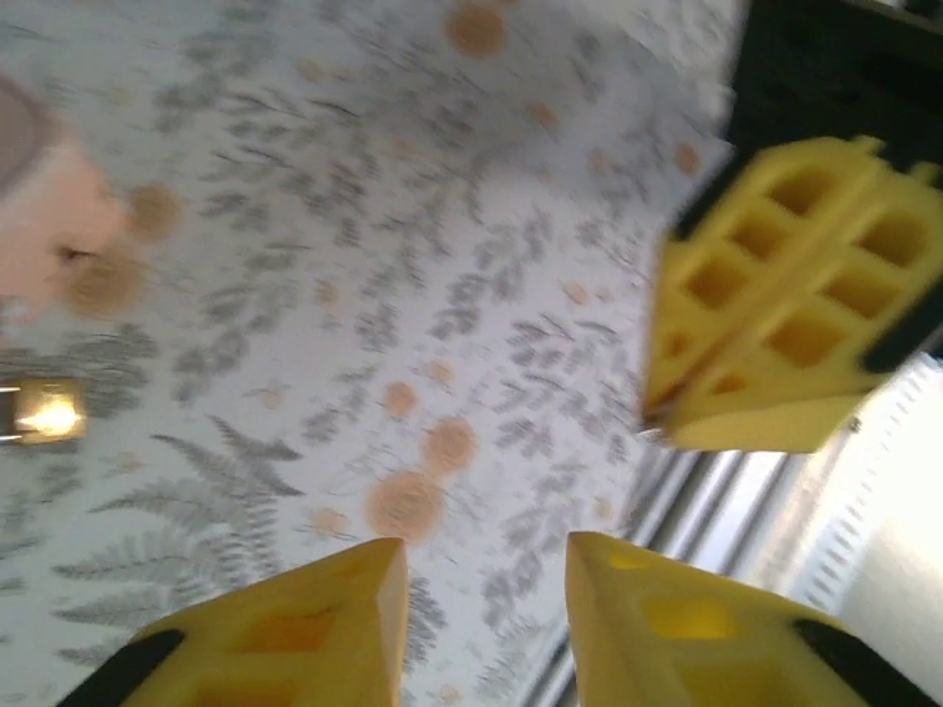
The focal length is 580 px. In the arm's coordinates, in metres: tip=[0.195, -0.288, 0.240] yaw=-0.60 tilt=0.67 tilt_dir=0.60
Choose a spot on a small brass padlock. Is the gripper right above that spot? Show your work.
Small brass padlock: pixel (44, 411)
Spot straight below the gripper: (373, 487)
Error right in the image ≈ -0.148 m
Error up in the image ≈ 0.039 m
Image right, in the arm's axes = (cos(yaw), sin(yaw)) = (cos(-0.60), sin(-0.60)) = (0.825, -0.565)
Image up, in the arm's axes = (-sin(yaw), cos(yaw)) = (0.565, 0.825)
Move = error right × image right + error up × image up = -0.148 × (0.825, -0.565) + 0.039 × (0.565, 0.825) = (-0.100, 0.116) m
Goal = tip + move = (0.195, -0.288) + (-0.100, 0.116) = (0.095, -0.172) m
Length of the move = √((-0.100)² + 0.116²) = 0.153 m
Lined up (within 0.02 m)? 0.153 ≥ 0.02, so no
